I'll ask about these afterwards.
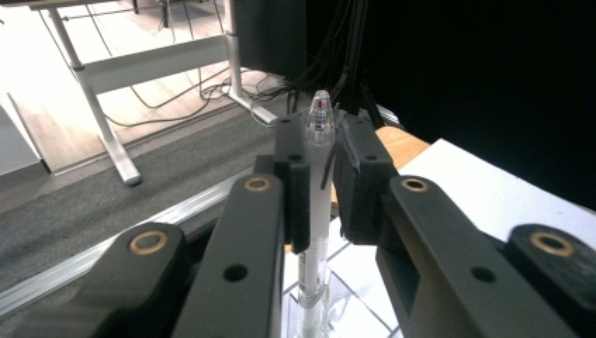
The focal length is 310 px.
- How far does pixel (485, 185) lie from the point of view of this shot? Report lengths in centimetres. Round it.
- About 44 cm.
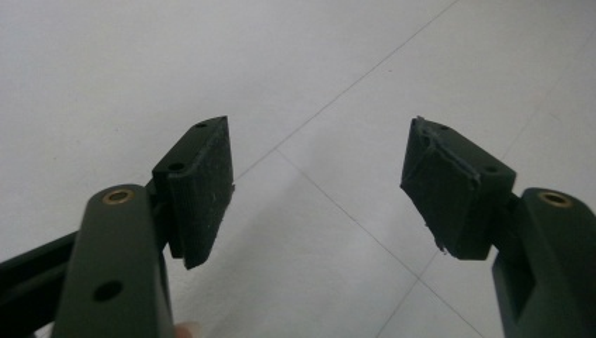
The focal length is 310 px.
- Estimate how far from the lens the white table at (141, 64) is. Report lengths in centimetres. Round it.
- About 18 cm.
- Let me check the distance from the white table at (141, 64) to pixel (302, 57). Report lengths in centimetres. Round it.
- About 10 cm.
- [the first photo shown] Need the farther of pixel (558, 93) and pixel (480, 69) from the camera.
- Pixel (480, 69).
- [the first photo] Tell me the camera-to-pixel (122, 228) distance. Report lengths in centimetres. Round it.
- About 112 cm.
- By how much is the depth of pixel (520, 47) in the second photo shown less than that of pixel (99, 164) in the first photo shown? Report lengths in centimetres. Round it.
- 115 cm.
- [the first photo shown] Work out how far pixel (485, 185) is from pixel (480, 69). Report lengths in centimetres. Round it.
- About 73 cm.
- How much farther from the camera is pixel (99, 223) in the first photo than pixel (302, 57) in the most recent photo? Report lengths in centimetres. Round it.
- 94 cm.
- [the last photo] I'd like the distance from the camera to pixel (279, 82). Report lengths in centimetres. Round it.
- About 18 cm.
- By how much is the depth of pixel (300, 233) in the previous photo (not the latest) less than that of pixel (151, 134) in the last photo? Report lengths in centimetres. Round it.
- 7 cm.
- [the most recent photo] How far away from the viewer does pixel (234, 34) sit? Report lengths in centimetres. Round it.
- About 20 cm.
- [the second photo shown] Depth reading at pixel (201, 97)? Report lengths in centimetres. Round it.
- About 17 cm.
